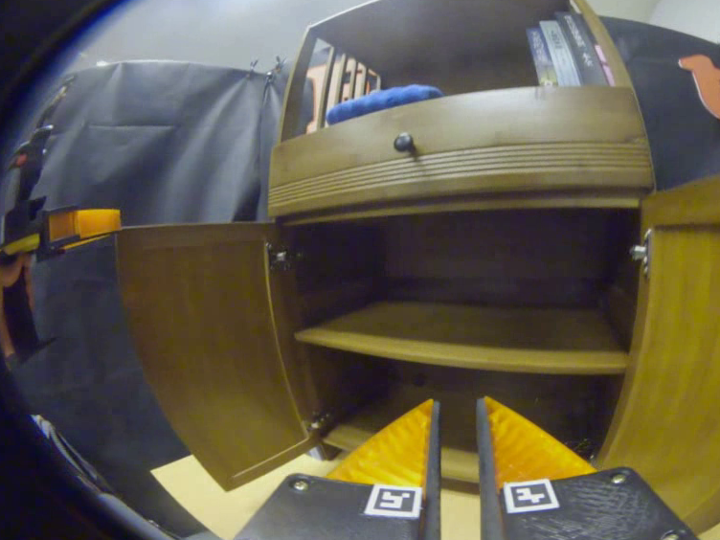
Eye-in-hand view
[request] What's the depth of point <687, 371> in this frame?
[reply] The camera is 104 millimeters from point <687, 371>.
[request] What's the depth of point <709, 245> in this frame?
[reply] The camera is 89 millimeters from point <709, 245>.
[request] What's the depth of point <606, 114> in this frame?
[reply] The camera is 197 millimeters from point <606, 114>.
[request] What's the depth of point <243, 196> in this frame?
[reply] The camera is 852 millimeters from point <243, 196>.
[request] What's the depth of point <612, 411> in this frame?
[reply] The camera is 262 millimeters from point <612, 411>.
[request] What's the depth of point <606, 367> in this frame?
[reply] The camera is 244 millimeters from point <606, 367>.
